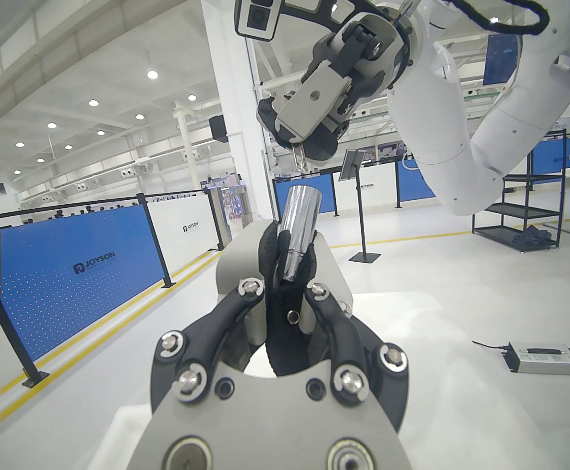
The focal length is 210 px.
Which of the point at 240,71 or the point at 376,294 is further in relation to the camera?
the point at 240,71

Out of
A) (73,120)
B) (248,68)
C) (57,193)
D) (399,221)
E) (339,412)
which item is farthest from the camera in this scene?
(57,193)

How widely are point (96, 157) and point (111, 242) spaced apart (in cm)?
502.0

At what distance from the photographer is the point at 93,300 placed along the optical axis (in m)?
1.863

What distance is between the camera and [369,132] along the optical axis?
574.5 cm

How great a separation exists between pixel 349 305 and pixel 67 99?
22.148 ft

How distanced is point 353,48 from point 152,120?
21.954 feet

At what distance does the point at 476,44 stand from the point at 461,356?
7.343 meters

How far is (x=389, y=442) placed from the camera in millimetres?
48

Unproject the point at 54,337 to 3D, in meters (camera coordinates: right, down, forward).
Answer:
(-1.711, 0.772, 1.539)

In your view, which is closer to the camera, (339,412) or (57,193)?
(339,412)

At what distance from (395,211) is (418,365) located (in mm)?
4807

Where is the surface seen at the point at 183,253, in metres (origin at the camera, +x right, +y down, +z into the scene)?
(-1.322, 0.224, 3.150)

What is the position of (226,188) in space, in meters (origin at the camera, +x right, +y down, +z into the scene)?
(-1.084, -1.168, 4.985)

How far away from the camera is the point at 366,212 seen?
192.99 inches

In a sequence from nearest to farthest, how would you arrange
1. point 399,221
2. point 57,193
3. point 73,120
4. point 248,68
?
point 399,221
point 248,68
point 73,120
point 57,193

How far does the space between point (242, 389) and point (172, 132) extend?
6.568m

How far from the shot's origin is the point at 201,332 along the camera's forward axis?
0.075 meters

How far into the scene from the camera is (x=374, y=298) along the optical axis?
0.590 metres

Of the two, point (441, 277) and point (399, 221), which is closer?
point (441, 277)

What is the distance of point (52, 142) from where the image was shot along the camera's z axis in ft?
15.946

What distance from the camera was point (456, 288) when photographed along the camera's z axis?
5.177 ft

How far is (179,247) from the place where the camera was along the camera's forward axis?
10.036 feet
